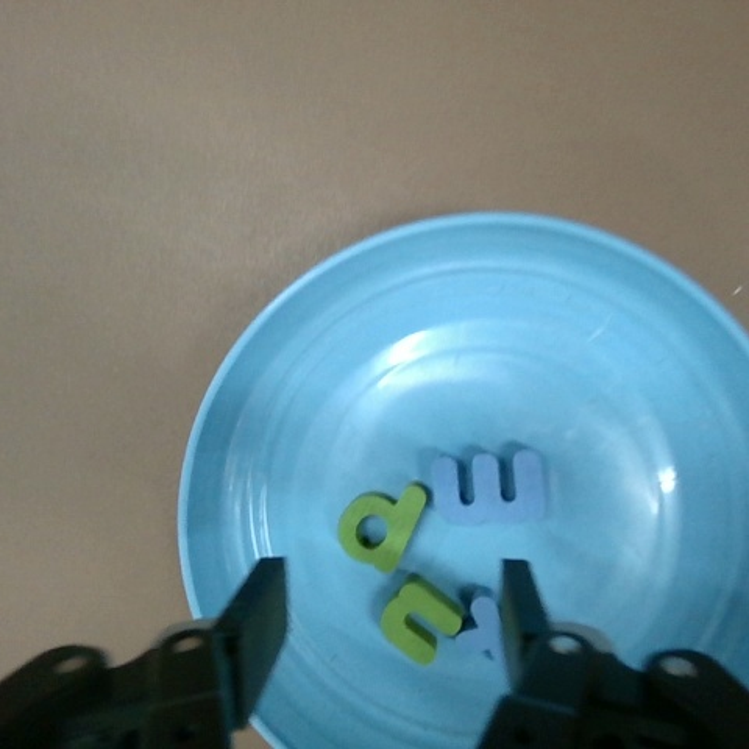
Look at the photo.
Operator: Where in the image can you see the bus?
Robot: no bus in this image
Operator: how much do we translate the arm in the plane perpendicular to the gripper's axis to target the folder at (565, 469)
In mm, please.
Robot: folder not visible
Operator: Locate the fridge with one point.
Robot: fridge not found
